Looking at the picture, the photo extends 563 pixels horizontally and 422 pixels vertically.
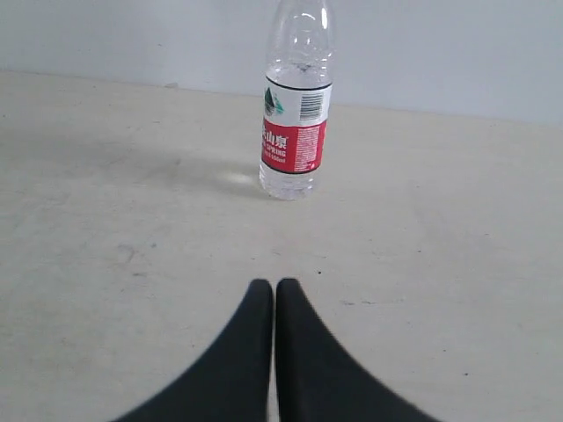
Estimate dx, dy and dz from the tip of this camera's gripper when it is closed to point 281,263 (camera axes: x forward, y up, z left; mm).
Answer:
(255, -29, -2)

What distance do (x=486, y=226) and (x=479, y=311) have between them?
120 millimetres

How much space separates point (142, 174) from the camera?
1.550 ft

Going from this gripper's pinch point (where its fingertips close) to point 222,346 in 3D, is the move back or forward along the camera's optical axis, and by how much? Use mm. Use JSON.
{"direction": "back", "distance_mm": 38}

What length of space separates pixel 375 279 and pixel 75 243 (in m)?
0.260

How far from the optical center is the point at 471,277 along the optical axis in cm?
37.7

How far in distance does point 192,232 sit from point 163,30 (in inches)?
14.03

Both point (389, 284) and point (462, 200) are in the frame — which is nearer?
point (389, 284)

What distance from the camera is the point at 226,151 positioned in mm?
525

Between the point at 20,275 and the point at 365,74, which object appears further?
the point at 365,74

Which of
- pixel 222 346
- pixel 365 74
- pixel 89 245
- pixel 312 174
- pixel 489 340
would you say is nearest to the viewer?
pixel 222 346

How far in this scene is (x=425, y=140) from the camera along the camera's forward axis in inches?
22.87

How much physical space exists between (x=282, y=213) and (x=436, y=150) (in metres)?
0.246

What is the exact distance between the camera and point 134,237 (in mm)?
390

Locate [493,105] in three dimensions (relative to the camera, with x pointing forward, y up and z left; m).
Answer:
(0.630, 0.126, -0.307)

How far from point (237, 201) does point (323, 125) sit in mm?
117

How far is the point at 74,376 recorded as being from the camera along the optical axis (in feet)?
0.923

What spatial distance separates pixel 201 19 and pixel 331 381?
610 mm

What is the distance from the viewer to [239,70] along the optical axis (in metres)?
0.642

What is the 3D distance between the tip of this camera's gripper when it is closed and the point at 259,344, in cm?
3.7

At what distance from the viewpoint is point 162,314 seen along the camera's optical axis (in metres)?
0.325

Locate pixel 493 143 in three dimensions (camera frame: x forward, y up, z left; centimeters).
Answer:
(58.5, 6.7, -28.6)

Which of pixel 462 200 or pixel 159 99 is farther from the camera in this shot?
pixel 159 99

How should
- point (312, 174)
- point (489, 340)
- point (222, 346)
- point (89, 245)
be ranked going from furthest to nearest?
point (312, 174) > point (89, 245) > point (489, 340) > point (222, 346)

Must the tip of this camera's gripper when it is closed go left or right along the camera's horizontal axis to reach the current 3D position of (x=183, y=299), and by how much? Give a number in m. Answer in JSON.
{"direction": "left", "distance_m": 0.075}

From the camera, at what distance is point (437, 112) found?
2.115 feet

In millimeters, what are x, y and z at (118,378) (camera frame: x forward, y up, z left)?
(282, -120, 105)
